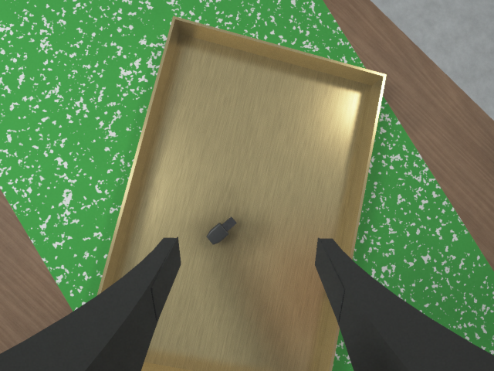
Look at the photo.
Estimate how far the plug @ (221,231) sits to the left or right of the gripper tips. Left by 1.0 inches
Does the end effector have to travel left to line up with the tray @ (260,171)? Nope
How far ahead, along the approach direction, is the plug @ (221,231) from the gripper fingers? 3.5 inches
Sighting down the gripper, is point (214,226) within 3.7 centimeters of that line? Nope
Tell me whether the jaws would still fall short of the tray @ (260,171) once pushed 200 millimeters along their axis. Nope
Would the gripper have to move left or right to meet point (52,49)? Left
